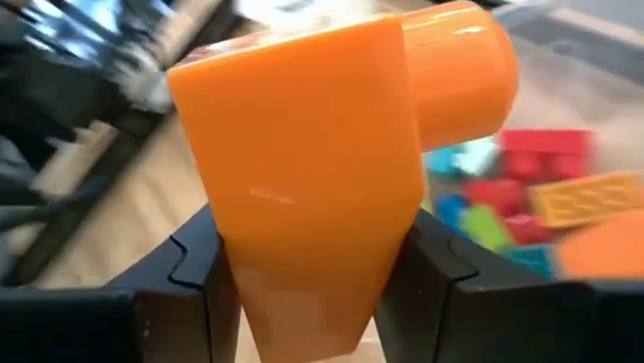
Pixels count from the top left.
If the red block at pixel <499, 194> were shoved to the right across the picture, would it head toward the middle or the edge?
the edge
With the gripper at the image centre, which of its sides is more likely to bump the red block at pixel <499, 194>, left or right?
right
